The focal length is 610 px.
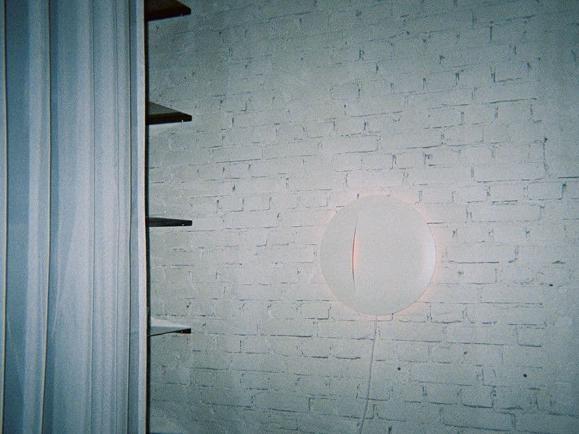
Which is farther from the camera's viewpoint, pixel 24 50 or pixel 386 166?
pixel 386 166

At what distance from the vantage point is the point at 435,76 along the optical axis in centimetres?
264

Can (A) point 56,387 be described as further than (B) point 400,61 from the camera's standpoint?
No

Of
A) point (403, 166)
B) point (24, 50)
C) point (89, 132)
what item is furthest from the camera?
point (403, 166)

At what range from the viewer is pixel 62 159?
1494 millimetres

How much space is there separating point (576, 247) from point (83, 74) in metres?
1.95

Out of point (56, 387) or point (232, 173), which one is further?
point (232, 173)

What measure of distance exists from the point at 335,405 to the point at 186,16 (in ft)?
6.52

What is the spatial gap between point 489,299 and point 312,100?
1.16 meters

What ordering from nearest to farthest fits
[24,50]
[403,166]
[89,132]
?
[24,50]
[89,132]
[403,166]

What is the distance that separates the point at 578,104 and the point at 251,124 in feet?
4.53

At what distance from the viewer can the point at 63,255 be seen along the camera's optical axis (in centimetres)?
149

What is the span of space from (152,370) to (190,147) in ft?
3.65

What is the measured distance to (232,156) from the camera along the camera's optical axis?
9.46 ft

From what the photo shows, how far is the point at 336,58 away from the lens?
277cm

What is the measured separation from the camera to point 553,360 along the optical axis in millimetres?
2458

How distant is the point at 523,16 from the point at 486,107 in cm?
39

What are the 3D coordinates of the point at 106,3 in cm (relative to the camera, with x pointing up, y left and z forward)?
(63, 54, 177)

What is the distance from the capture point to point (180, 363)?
9.58 ft

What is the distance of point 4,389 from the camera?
1268 millimetres

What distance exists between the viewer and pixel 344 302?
97.5 inches

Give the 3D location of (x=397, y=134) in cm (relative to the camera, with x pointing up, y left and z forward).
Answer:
(36, -47, 268)

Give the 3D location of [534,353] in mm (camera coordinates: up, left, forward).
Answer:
(-545, -978, 2479)
